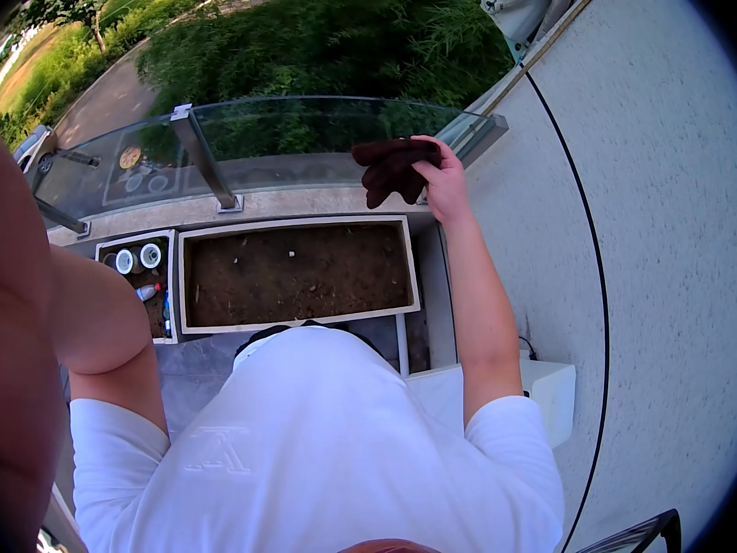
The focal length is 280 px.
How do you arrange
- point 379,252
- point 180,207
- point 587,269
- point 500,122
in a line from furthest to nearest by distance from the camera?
point 379,252
point 180,207
point 500,122
point 587,269

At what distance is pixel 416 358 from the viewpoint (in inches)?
62.46

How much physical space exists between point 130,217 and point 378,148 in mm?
1211

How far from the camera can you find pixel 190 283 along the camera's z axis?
111.3cm

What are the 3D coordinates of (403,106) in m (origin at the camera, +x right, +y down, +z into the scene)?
(0.314, -1.421, 2.056)

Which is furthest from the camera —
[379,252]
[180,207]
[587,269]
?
[379,252]

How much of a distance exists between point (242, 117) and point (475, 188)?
2326 millimetres

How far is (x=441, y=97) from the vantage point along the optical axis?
1905mm

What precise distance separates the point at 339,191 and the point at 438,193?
841mm

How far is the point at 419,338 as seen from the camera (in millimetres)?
1631

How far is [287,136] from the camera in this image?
2265mm

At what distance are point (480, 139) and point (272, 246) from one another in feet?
3.15

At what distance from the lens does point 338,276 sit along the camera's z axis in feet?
4.19

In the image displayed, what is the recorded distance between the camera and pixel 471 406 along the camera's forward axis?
0.35 metres

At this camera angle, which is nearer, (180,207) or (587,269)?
(587,269)

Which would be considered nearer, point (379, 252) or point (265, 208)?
point (265, 208)

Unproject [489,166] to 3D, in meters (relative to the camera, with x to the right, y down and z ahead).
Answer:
(0.454, -0.406, 0.926)

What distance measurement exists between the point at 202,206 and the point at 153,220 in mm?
258

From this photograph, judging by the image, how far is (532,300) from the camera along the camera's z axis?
804mm

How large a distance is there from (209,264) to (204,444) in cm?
115.9

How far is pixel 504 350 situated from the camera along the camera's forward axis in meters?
0.37

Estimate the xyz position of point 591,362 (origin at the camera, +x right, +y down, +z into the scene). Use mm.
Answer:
(607, 233, 562)
